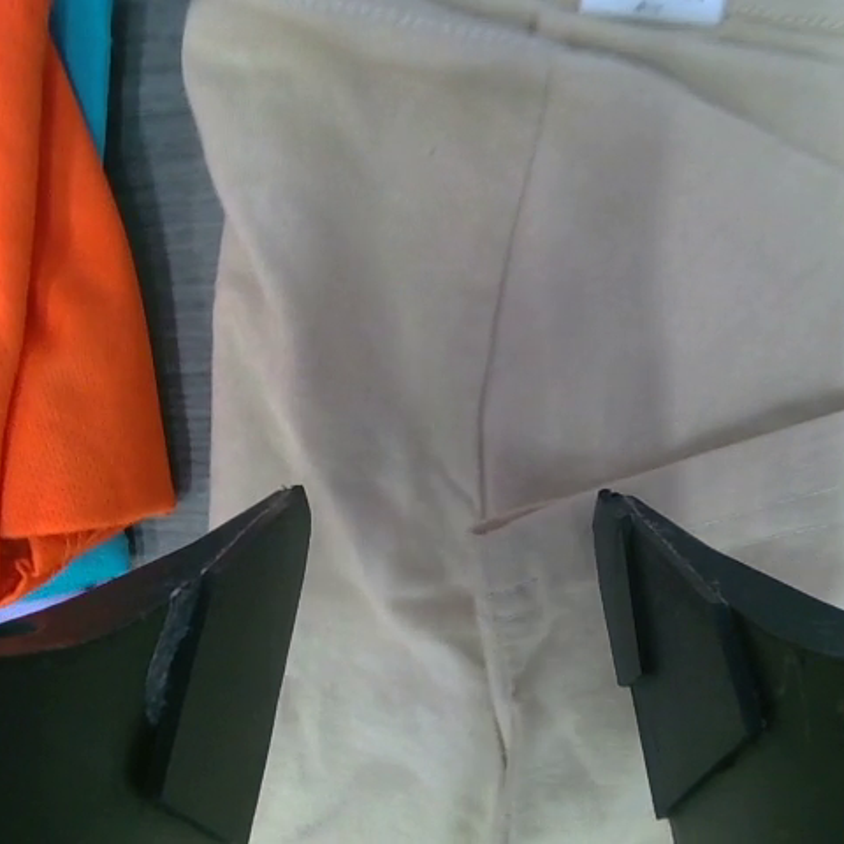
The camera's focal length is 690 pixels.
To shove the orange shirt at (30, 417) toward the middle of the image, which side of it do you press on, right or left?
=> Left.
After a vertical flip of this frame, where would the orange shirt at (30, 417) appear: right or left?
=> Left.
